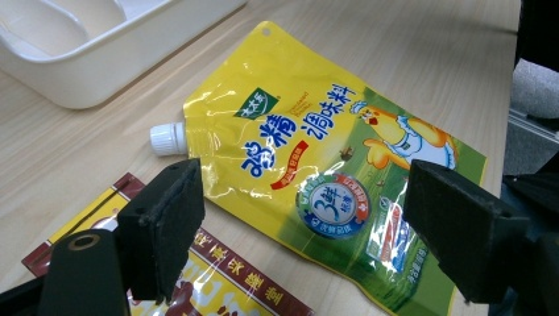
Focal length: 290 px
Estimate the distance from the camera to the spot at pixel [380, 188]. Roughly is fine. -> 17 centimeters.
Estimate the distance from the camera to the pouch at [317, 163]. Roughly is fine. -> 18 centimeters.
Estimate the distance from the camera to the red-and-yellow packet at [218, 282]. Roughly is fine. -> 13 centimeters.
